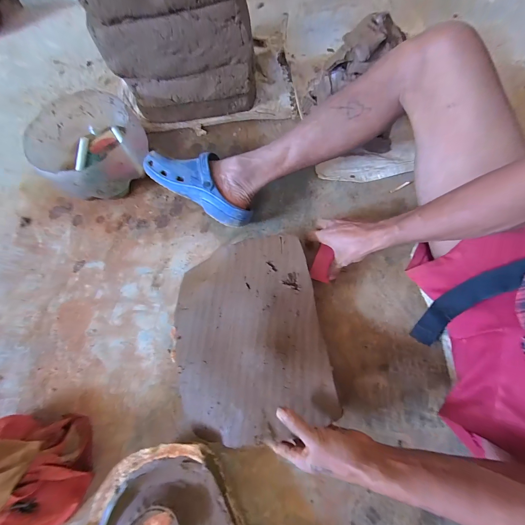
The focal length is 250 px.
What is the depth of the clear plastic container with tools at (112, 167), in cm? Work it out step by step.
Endpoints: (23, 143), (148, 144)
Actual size: about 30.2 cm
Size in pixels = sqrt((148 - 23)^2 + (144 - 143)^2) = 125 px
Depth = focal length * actual size / size in pixels = 250 * 30.2 / 125 = 60.4 cm
